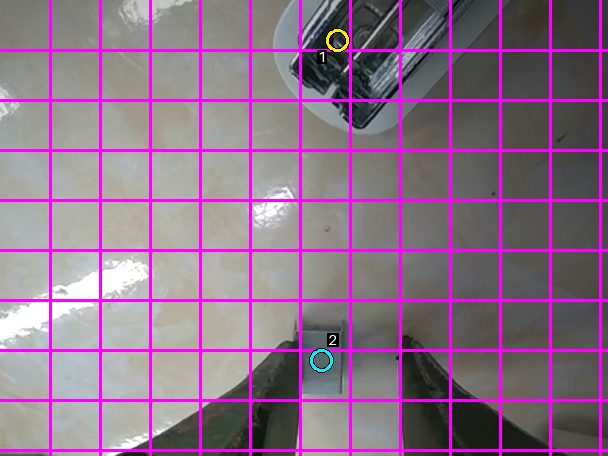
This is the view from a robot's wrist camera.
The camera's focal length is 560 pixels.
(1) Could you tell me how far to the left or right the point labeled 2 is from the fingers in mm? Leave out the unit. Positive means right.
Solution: -8
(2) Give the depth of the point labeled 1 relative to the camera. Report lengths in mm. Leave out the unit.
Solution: 87
